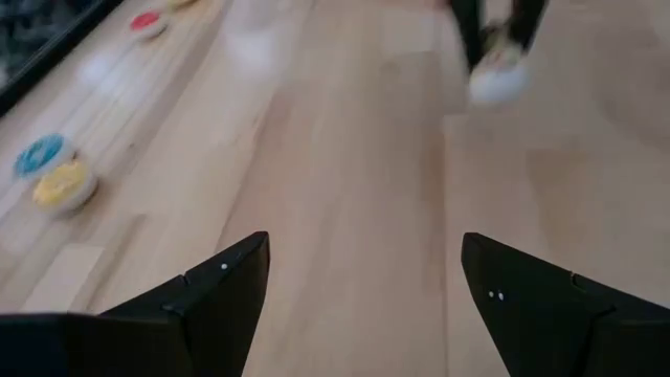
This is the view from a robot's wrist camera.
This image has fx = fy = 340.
[request] What distance is the surface at (460, 249) from the camera at?
[reply] approx. 17.0 cm
[request] Could you estimate how far the surface at (331, 187) is from the camera?
[reply] approx. 21.5 cm
[request] Give me the depth of the surface at (417, 220).
[reply] approx. 18.6 cm
